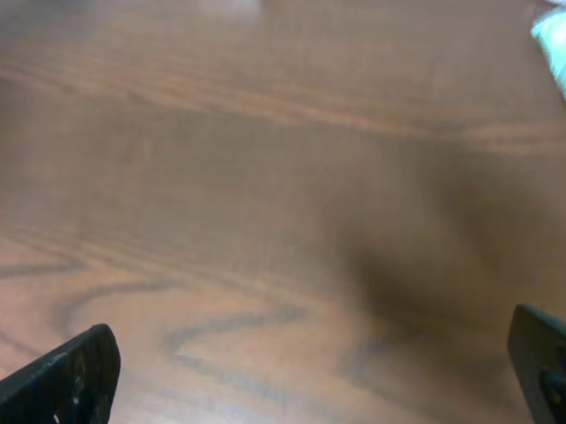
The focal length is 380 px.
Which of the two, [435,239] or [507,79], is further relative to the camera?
[507,79]

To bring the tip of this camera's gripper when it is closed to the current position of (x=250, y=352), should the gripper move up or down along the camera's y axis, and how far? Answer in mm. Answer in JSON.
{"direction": "down", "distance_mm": 72}

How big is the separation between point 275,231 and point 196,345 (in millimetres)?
110

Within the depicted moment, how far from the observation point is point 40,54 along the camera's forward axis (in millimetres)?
463

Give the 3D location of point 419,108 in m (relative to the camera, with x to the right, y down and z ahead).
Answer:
(0.136, -0.103, 0.372)

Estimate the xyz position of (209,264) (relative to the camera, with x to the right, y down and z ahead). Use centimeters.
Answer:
(-6.1, 4.4, 32.4)

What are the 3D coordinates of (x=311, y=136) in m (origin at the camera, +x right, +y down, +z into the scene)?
(0.029, -0.074, 0.371)

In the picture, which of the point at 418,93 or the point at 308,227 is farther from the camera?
the point at 418,93

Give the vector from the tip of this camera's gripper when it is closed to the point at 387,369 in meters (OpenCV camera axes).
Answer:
(0.071, 0.080, 0.179)

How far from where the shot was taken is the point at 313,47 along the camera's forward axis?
424 millimetres

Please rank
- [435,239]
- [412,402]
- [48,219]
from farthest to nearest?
[48,219], [435,239], [412,402]

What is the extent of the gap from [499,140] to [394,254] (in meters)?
0.156

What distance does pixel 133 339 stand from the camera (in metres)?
0.304

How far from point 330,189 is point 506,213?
0.151 meters

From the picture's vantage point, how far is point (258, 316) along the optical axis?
301 mm

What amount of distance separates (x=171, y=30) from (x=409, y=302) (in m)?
0.405

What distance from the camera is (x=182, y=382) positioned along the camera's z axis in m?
0.286

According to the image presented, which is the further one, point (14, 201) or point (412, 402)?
point (14, 201)

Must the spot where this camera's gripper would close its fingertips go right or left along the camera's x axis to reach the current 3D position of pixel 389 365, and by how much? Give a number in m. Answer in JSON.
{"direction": "right", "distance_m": 0.073}

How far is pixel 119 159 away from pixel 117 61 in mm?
139

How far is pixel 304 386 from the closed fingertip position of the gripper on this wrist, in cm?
20.3

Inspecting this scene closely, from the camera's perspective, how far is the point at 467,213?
12.54 inches

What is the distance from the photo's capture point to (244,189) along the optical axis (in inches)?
13.89

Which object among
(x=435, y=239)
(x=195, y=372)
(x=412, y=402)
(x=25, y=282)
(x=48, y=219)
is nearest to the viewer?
(x=412, y=402)

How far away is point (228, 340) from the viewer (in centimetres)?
29.6

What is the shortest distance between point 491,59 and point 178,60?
0.341 m

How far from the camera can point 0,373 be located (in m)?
0.304
